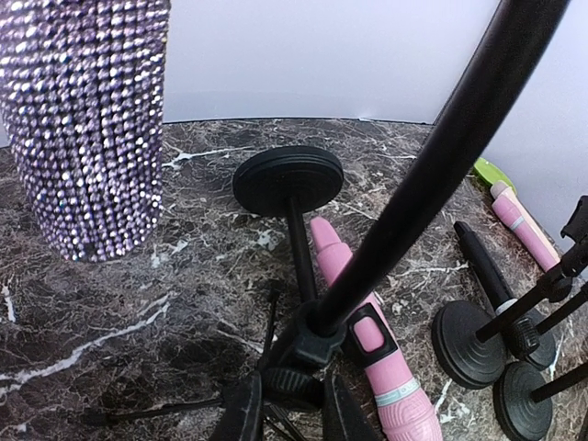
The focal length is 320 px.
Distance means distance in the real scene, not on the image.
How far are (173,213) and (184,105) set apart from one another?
0.748ft

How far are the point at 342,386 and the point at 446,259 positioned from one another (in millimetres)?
383

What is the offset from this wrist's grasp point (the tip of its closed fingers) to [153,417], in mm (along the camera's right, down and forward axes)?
(-97, 86, 90)

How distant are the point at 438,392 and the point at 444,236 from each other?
251 mm

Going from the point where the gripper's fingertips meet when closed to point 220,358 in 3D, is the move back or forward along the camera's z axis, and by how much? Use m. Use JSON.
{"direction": "forward", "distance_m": 0.139}

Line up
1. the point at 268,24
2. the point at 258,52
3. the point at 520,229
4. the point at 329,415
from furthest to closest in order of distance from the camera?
the point at 520,229
the point at 258,52
the point at 268,24
the point at 329,415

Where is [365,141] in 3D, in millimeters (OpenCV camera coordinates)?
(151, -155, 579)

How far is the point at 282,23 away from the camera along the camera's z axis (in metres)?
0.429

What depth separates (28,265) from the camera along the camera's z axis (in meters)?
0.222

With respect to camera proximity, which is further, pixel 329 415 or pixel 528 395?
pixel 528 395

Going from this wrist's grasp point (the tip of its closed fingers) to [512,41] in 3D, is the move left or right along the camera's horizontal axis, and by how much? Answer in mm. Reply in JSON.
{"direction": "right", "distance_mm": 32}

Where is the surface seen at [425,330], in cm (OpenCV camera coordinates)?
(15.2, 11.7, 30.7)

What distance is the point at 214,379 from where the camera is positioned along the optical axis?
8.57 inches

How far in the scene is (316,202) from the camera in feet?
1.084

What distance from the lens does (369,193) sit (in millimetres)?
455

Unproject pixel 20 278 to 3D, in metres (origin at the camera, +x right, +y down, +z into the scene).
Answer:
(-0.240, 0.051, 0.211)

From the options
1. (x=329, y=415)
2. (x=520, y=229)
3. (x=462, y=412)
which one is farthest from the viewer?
(x=520, y=229)

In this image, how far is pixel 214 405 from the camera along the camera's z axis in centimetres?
19.7

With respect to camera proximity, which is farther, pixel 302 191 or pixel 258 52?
pixel 258 52

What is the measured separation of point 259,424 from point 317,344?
3.3 cm

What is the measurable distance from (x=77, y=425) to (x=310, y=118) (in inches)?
24.40

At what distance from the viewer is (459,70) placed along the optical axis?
73.6 centimetres

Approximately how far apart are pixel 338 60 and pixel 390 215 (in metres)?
0.571

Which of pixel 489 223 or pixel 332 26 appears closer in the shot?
pixel 332 26

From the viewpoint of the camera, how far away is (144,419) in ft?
0.588

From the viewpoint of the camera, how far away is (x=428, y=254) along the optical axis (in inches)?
15.63

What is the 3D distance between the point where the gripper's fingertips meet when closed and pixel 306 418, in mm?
158
